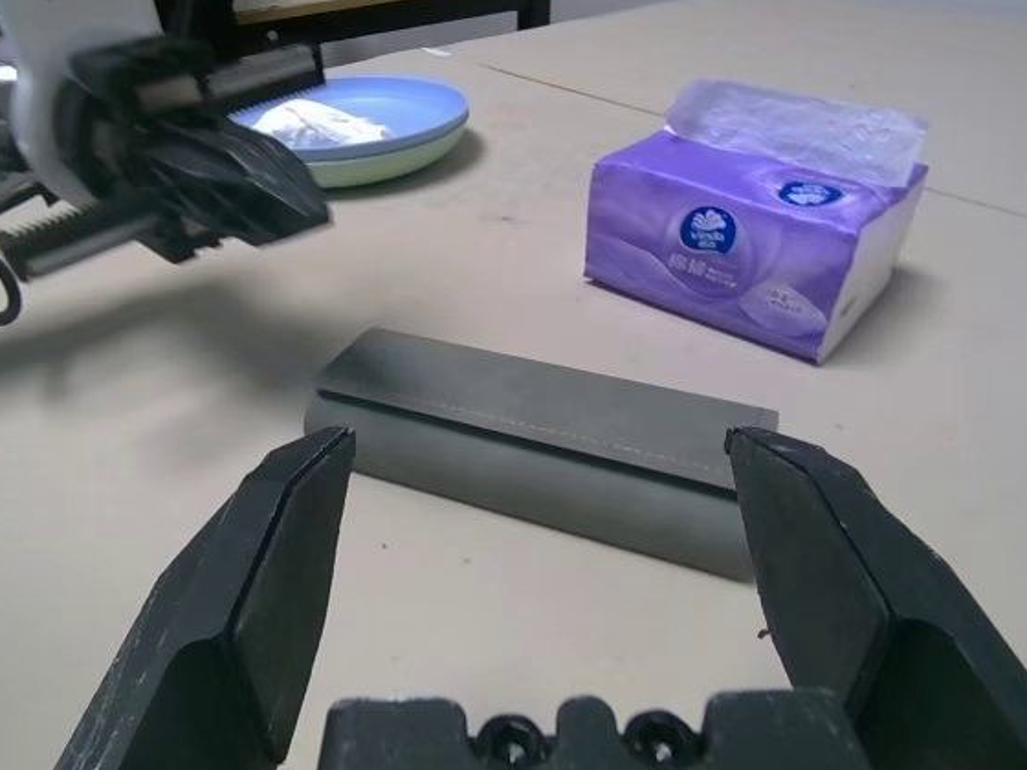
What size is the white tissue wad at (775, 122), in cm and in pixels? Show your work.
True span ≈ 10.3 cm
Opposite edges: (680, 99), (919, 157)
Apparent span = √((919 − 680)² + (157 − 99)²) = 246 px
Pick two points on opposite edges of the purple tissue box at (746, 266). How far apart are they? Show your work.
True span ≈ 7.8 cm
Opposite edges: (738, 335), (761, 157)
Apparent span = √((761 − 738)² + (335 − 157)²) = 179 px
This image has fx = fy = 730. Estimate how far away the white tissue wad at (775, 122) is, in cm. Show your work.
Distance from the camera = focal length × true span ÷ apparent span = 730 × 10.3 ÷ 246 = 30.6 cm
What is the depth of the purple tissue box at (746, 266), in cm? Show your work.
Distance from the camera = focal length × true span ÷ apparent span = 730 × 7.8 ÷ 179 = 31.8 cm
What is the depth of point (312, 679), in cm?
19.3
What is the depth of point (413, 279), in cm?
37.8
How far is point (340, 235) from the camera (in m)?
0.42
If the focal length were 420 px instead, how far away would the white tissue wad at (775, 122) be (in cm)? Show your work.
Distance from the camera = focal length × true span ÷ apparent span = 420 × 10.3 ÷ 246 = 17.6 cm
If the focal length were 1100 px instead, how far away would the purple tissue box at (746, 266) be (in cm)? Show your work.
Distance from the camera = focal length × true span ÷ apparent span = 1100 × 7.8 ÷ 179 = 47.9 cm
